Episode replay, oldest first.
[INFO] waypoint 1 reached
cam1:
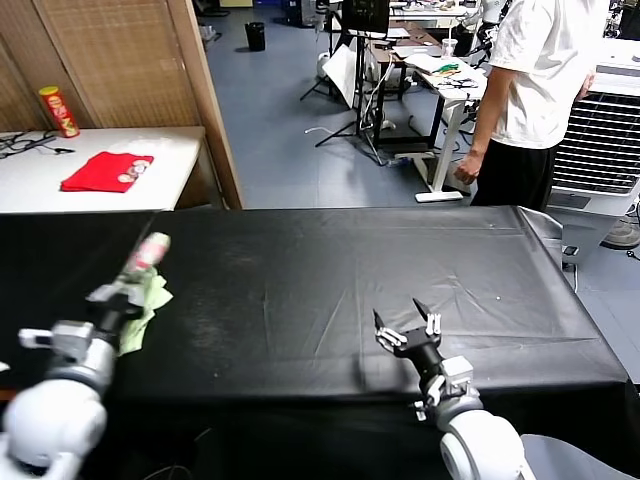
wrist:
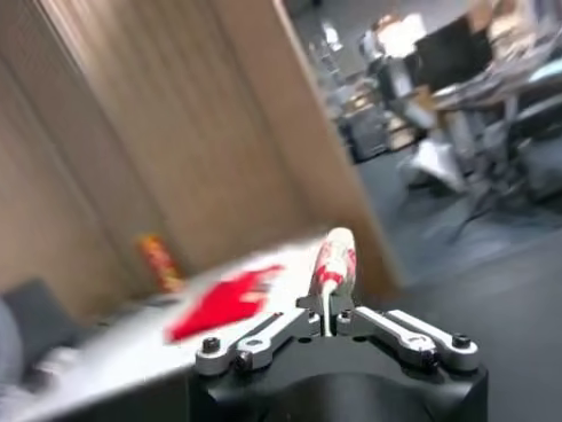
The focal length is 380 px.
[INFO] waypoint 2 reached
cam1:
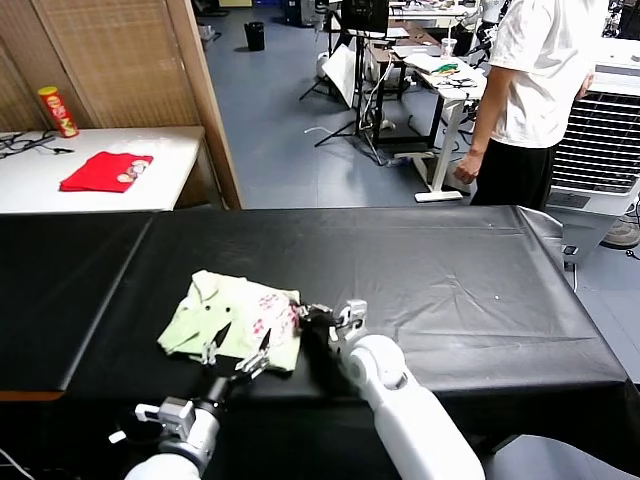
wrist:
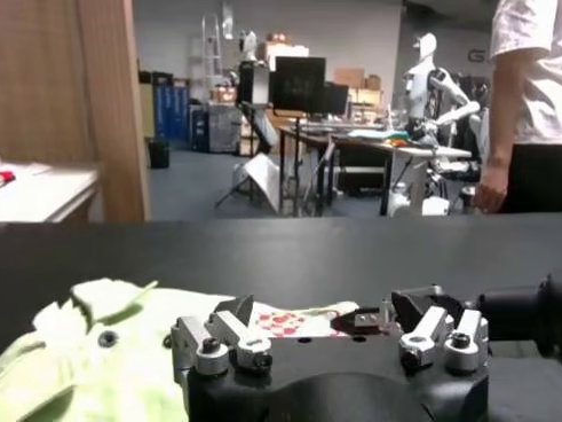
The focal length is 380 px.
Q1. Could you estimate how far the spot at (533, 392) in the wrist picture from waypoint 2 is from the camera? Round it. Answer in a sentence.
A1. As far as I can tell, the spot at (533, 392) in the wrist picture from waypoint 2 is 1 foot from the camera.

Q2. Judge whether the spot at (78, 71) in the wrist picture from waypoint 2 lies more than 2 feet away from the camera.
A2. Yes

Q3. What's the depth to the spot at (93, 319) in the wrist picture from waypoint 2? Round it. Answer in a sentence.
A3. The camera is separated from the spot at (93, 319) in the wrist picture from waypoint 2 by 1 foot.

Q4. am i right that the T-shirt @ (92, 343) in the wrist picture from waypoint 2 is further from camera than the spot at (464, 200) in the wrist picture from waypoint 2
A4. No

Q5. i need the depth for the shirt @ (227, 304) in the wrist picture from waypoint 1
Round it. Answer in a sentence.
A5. The photo places the shirt @ (227, 304) in the wrist picture from waypoint 1 at a depth of 3 feet.

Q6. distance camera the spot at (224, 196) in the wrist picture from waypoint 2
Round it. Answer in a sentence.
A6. From where the picture was taken, the spot at (224, 196) in the wrist picture from waypoint 2 is about 12 feet away.

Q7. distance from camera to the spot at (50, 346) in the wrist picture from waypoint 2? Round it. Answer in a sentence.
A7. Relative to the camera, the spot at (50, 346) in the wrist picture from waypoint 2 sits at a depth of 1 foot.

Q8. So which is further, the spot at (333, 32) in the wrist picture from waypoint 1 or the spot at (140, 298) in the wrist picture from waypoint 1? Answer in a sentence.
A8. Of the spot at (333, 32) in the wrist picture from waypoint 1 and the spot at (140, 298) in the wrist picture from waypoint 1, the more distant from the viewpoint is the spot at (333, 32) in the wrist picture from waypoint 1.

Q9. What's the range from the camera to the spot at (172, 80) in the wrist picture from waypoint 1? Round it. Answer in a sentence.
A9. Measured from the camera, the spot at (172, 80) in the wrist picture from waypoint 1 is 4 feet away.

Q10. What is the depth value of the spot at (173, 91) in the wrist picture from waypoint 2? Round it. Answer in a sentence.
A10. The spot at (173, 91) in the wrist picture from waypoint 2 has a depth from the camera of 24 feet.

